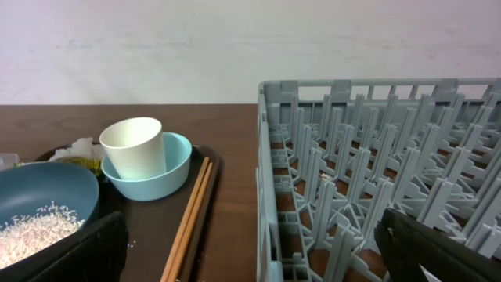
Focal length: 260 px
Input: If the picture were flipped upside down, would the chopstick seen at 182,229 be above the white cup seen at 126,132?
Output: yes
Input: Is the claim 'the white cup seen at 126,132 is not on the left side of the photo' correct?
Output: no
